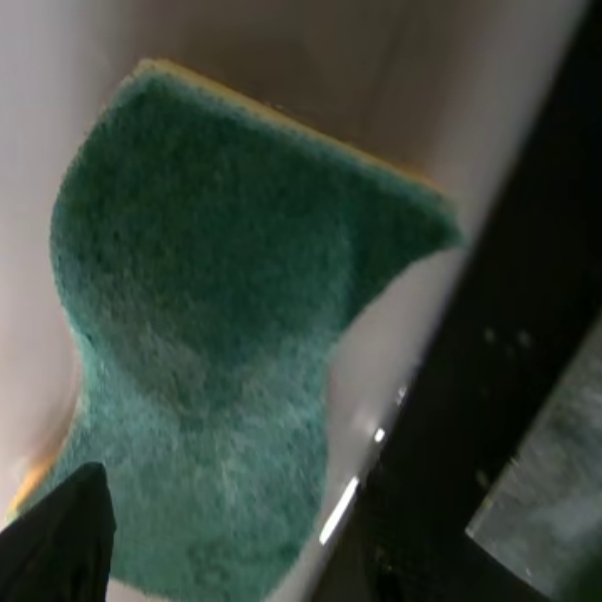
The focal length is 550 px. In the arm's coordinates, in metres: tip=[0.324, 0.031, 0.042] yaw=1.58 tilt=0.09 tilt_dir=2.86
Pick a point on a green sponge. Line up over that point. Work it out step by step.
Green sponge: pixel (236, 228)
Going straight down, the gripper lands at: (227, 428)
Offset right in the image ≈ 0.001 m
Offset up in the image ≈ 0.043 m
Image right, in the arm's axes = (cos(yaw), sin(yaw)) = (cos(1.58), sin(1.58)) = (-0.009, 1.000)
Image up, in the arm's axes = (-sin(yaw), cos(yaw)) = (-1.000, -0.009)
Move = offset right × image right + offset up × image up = 0.001 × (-0.009, 1.000) + 0.043 × (-1.000, -0.009) = (-0.043, 0.001) m
Target = tip + move = (0.324, 0.031) + (-0.043, 0.001) = (0.281, 0.032) m
Distance to move = √((-0.043)² + 0.001²) = 0.043 m
Lined up to begin with (within 0.02 m)? 0.043 ≥ 0.02, so no
